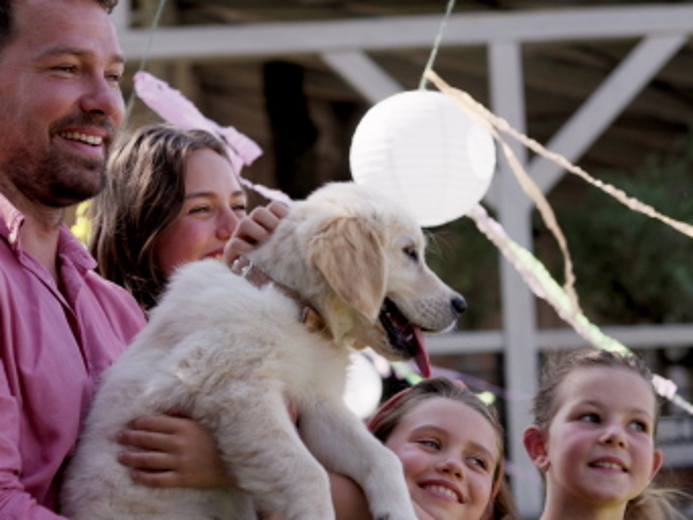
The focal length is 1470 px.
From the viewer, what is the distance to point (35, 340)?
2.52m

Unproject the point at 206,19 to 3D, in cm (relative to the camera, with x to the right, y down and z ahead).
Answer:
(-110, -189, 1153)

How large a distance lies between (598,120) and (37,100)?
5.55 m

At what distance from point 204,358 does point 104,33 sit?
639mm

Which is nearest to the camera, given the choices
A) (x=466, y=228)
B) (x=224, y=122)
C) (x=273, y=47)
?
(x=273, y=47)

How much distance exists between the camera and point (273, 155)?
10.7 metres

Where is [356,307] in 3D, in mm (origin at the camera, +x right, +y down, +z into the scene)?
(19, 93, 2860)

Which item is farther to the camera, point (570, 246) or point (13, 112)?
point (570, 246)

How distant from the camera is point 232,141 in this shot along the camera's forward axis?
16.3 feet

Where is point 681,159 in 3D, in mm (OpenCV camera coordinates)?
(2308, -693, 10295)

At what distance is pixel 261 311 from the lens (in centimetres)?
278

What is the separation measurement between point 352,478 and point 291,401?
0.19 meters

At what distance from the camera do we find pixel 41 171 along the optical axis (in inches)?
105

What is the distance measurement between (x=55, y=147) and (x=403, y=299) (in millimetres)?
806

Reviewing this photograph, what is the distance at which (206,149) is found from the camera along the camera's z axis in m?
3.72

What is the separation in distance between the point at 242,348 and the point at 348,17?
8415 millimetres

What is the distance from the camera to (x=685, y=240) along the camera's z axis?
9.76 m

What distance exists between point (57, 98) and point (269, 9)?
27.5 feet

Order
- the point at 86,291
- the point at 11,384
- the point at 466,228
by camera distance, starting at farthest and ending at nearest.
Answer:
the point at 466,228 → the point at 86,291 → the point at 11,384

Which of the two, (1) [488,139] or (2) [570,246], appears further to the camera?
(2) [570,246]

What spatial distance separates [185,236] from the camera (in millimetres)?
3570

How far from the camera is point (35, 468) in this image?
8.27 feet

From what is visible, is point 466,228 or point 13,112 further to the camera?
point 466,228
